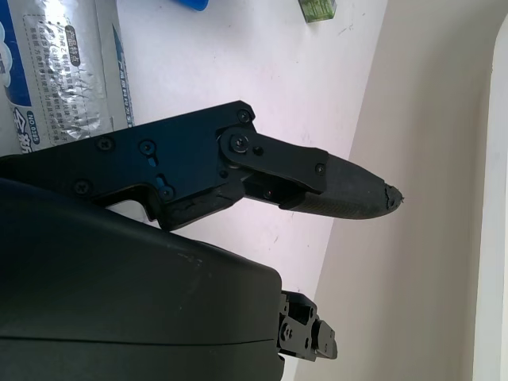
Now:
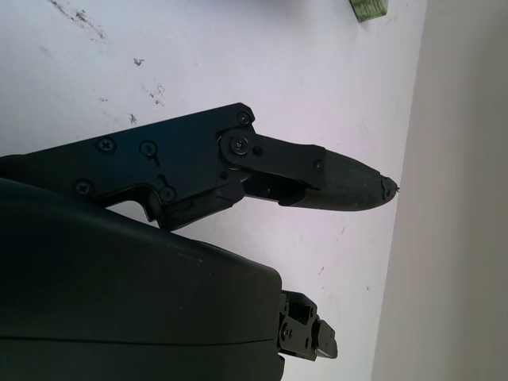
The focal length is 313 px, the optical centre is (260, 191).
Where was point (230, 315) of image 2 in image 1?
on the gripper
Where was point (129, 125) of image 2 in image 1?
hidden
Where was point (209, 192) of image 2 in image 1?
on the gripper
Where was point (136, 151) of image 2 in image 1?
on the gripper
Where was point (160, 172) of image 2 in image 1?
on the gripper
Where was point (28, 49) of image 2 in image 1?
out of view
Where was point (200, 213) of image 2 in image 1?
on the gripper
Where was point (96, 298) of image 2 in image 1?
on the gripper
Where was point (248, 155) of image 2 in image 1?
on the gripper
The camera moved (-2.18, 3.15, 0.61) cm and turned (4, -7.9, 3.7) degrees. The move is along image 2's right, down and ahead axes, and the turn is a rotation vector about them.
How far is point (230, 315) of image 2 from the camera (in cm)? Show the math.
Same point in image 1: it moves with the camera, so can't triangulate
Depth by eye: about 7.6 cm
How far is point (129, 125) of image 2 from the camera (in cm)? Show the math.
Same point in image 1: hidden, so can't triangulate
Depth by eye: about 13.4 cm
